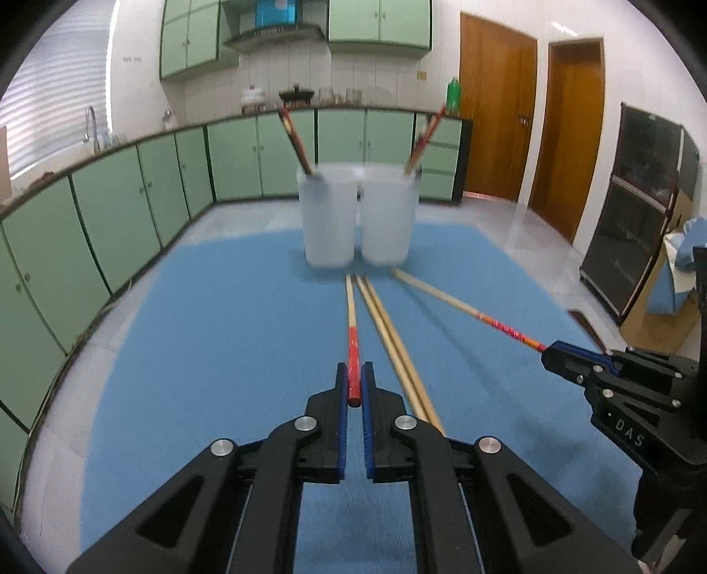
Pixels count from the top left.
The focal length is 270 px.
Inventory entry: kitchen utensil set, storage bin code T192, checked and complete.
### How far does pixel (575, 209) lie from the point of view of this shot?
Seen from the camera, pixel (575, 209) lies at a depth of 168.8 cm.

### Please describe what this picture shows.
Two black robotic grippers are positioned over a blue-covered surface with slender wooden sticks and two white cups, in a room with green cabinets and brown doors.

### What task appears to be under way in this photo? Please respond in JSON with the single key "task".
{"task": "picking up sticks and placing them in white cups"}

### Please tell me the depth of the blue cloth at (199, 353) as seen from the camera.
The camera sees the blue cloth at (199, 353) at a depth of 23.8 cm.

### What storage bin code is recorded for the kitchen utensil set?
T192

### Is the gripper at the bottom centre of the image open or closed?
Nearly closed

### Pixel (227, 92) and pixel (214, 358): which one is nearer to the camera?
Of pixel (227, 92) and pixel (214, 358), the camera is closer to pixel (214, 358).

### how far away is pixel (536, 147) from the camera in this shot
Looking through the camera, pixel (536, 147) is about 194.7 cm away.

